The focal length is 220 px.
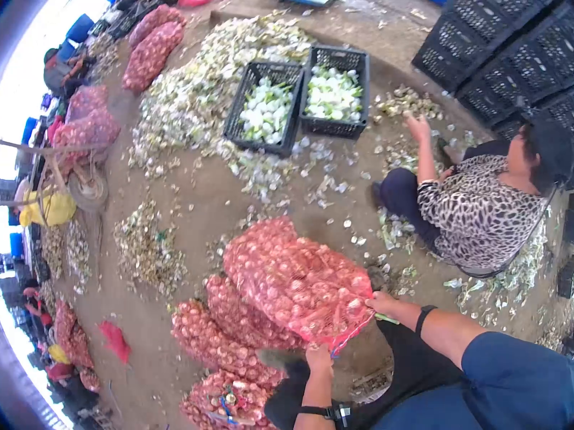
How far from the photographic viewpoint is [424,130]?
0.598m

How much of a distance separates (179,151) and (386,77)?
1324 mm

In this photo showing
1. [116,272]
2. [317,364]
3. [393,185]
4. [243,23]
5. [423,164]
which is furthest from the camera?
[116,272]

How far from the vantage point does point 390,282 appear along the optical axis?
106.3 centimetres

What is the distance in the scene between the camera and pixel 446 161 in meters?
1.004

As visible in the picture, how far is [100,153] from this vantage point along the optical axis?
4.137ft

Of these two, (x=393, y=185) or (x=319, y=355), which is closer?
(x=319, y=355)

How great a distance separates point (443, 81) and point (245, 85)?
3.670ft

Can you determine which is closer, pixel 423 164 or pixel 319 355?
pixel 319 355

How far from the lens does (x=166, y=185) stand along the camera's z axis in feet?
4.049

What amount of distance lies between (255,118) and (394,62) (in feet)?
2.845

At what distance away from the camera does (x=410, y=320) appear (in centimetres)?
43.1

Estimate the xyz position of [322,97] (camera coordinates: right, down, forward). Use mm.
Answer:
(158, -562, 939)

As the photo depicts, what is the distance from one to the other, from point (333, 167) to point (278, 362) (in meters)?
0.978

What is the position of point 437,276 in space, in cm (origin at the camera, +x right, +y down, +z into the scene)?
(87.6, 37.3, 104.2)

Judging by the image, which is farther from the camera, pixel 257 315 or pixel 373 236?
pixel 373 236

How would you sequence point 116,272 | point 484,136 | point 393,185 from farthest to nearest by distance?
1. point 116,272
2. point 484,136
3. point 393,185

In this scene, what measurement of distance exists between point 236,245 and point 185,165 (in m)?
0.629

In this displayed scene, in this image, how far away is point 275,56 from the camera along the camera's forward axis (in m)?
1.064

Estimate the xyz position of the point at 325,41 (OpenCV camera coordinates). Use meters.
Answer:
(0.204, -1.040, 1.012)

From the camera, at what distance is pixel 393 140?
3.526 ft

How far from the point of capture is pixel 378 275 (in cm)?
104.6

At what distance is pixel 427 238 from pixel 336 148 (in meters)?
0.633
